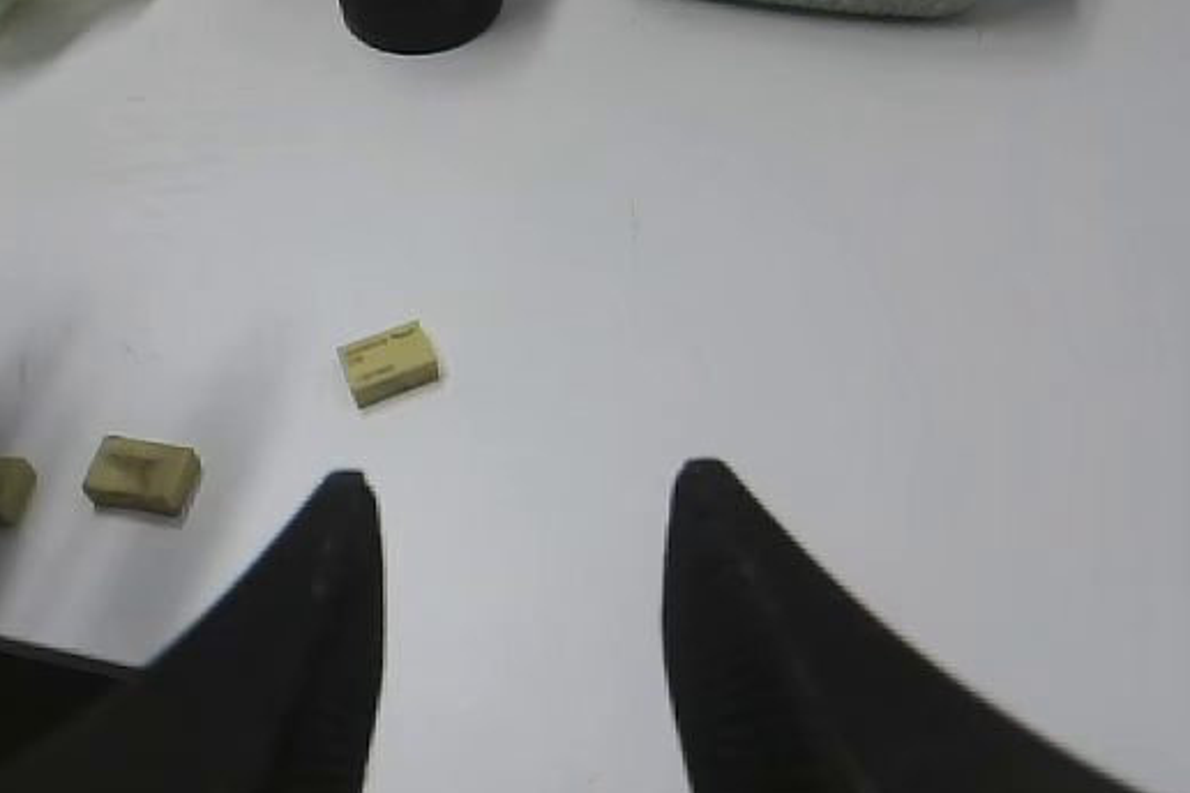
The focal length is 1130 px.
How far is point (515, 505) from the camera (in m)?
0.366
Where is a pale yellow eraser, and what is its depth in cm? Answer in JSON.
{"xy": [390, 363], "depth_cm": 38.9}
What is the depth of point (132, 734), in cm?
7.2
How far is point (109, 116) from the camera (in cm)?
48.8
